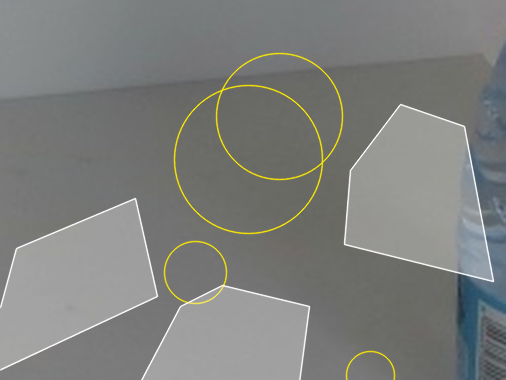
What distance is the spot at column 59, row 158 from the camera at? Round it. 57 cm
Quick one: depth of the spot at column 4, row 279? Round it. 47 cm
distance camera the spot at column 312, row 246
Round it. 48 cm
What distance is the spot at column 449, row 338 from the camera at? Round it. 42 cm
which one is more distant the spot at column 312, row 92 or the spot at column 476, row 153 the spot at column 312, row 92
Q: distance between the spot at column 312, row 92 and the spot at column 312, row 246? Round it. 17 cm
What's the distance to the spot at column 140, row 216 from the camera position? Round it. 51 cm
